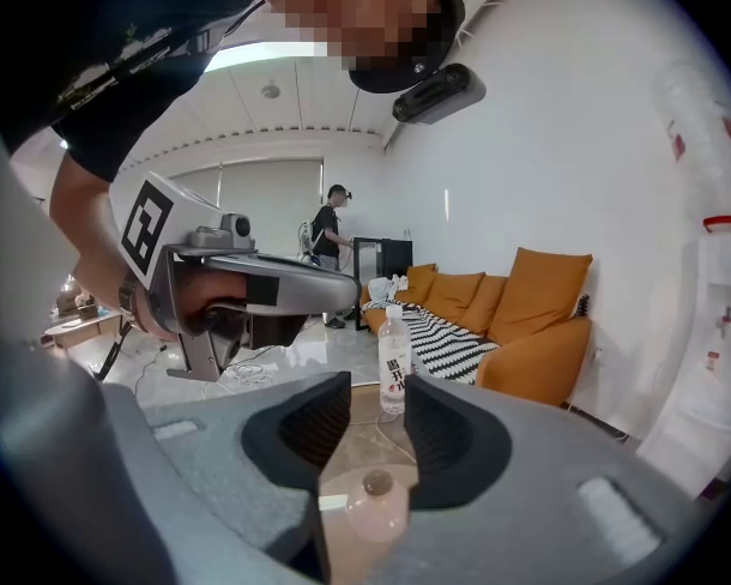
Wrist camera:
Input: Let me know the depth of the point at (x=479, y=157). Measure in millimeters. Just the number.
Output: 988
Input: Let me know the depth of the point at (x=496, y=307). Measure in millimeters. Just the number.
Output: 861
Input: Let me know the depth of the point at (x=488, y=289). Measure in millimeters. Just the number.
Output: 927
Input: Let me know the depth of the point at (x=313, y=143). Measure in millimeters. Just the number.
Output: 2376
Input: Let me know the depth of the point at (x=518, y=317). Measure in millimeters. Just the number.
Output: 682
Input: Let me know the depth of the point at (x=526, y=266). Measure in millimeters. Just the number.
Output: 730
